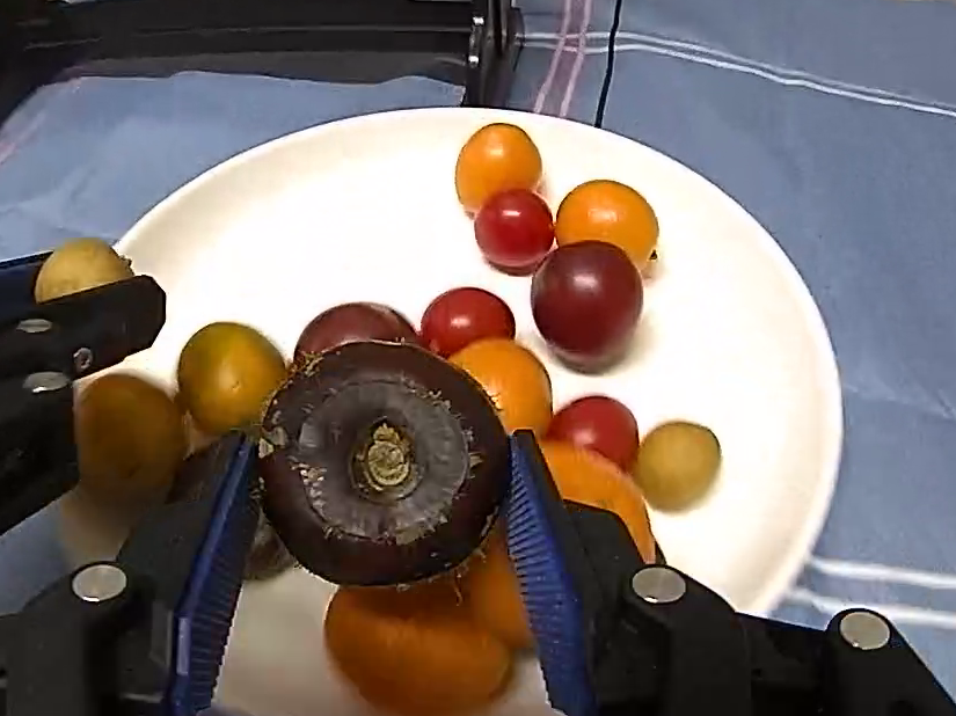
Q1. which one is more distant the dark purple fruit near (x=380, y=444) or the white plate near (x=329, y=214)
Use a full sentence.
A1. In terms of distance to the camera, between the dark purple fruit near (x=380, y=444) and the white plate near (x=329, y=214) the larger belongs to the white plate.

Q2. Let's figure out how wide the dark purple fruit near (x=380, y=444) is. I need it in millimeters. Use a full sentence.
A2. The dark purple fruit near (x=380, y=444) measures 40 mm across.

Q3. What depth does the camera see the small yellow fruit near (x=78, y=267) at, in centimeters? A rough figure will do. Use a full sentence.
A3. The camera sees the small yellow fruit near (x=78, y=267) at a depth of 17 cm.

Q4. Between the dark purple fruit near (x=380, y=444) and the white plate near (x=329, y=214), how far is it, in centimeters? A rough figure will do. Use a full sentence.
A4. Between the white plate near (x=329, y=214) and the dark purple fruit near (x=380, y=444), the distance is 19 cm.

